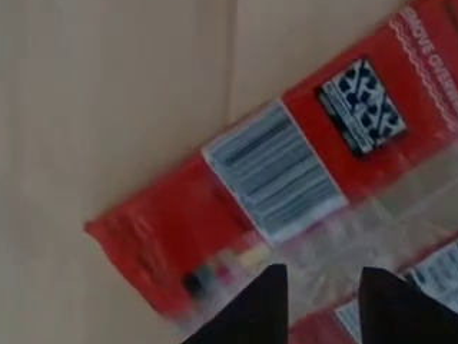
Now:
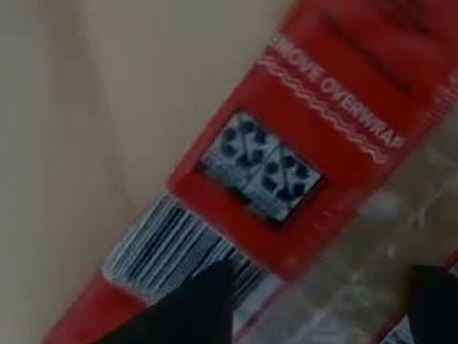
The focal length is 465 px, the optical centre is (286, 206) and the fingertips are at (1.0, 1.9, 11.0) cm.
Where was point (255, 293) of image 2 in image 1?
[320, 207]
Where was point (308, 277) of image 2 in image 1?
[369, 204]
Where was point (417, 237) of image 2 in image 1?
out of view
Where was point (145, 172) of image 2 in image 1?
[249, 84]
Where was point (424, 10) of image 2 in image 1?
out of view
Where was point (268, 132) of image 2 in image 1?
[378, 81]
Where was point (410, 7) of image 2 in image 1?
out of view
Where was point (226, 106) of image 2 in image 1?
[352, 51]
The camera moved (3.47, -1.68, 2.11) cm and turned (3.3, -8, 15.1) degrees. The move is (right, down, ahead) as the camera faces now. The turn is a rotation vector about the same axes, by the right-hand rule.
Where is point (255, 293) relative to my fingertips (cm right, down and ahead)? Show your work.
Match in image 1: (320, 207)
Lens distortion: small
Without the rotation = (320, 207) rotated by (-3.3, 8, -15.1) degrees = (388, 216)
Shift in x = 388 - 255 = 133 px
Pixels from centre = 388 - 286 = 102 px
Depth = (focal length * move right - pixels from centre * move ahead) / shift = (465 * 3.47 - 102 * 2.11) / 133 = (1613.55 - 215.22) / 133 = 1398.33 / 133 = 10.5 cm
Right of the camera = (x - centre x) * depth / focal length = (255 - 286) * 10.5 / 465 = -0.7 cm
Down from the camera = (y - centre y) * depth / focal length = (293 - 206) * 10.5 / 465 = 2.0 cm
From the fingertips = (right, down, depth) - fingertips = (-0.7, 2.0, 10.5) - (1.0, 1.9, 11.0) = (-1.7, 0.1, -0.5) cm
Would the fingertips close on that exact spot? yes
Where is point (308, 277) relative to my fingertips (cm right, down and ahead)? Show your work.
Match in image 1: (369, 204)
Lens distortion: small
Without the rotation = (369, 204) rotated by (-3.3, 8, -15.1) degrees = (437, 200)
Shift in x = 437 - 308 = 129 px
Pixels from centre = 437 - 286 = 151 px
Depth = (focal length * move right - pixels from centre * move ahead) / shift = (465 * 3.47 - 151 * 2.11) / 129 = (1613.55 - 318.61) / 129 = 1294.94 / 129 = 10.0 cm
Right of the camera = (x - centre x) * depth / focal length = (308 - 286) * 10.0 / 465 = 0.5 cm
Down from the camera = (y - centre y) * depth / focal length = (277 - 206) * 10.0 / 465 = 1.5 cm
From the fingertips = (right, down, depth) - fingertips = (0.5, 1.5, 10.0) - (1.0, 1.9, 11.0) = (-0.5, -0.4, -1.0) cm
Would the fingertips close on that exact spot? yes
